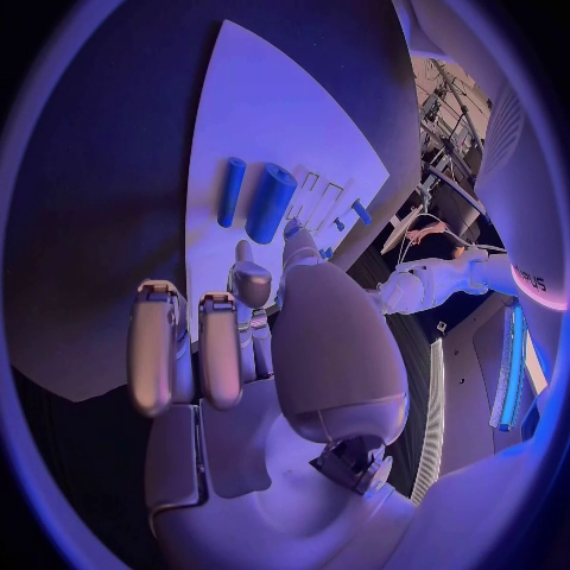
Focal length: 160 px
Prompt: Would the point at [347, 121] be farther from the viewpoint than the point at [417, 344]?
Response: nope

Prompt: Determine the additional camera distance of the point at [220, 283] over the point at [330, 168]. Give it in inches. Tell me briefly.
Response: Just about 1.7 inches.

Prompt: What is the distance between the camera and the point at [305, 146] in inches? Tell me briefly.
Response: Around 5.2 inches.

